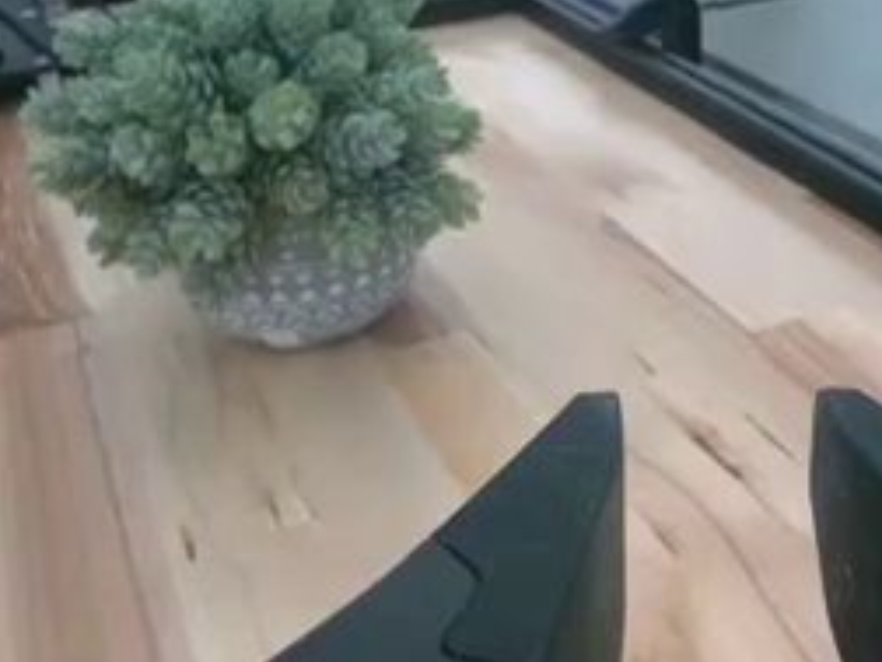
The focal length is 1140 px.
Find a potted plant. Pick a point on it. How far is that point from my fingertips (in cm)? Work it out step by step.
Where the fingertips would meet: pixel (717, 428), depth ≈ 10.9 cm
Potted plant: pixel (250, 124), depth ≈ 35.5 cm
Forward = object depth − fingertip depth = 35.5 − 10.9 = 24.6 cm
Right of the fingertips ≈ -12.3 cm
Down from the fingertips ≈ -5.3 cm
Distance = √(forward² + right² + down²) = √(24.6² + (-12.3)² + (-5.3)²) = 28.0 cm
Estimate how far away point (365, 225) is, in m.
0.383
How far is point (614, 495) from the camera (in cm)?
8.5
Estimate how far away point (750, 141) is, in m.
0.587
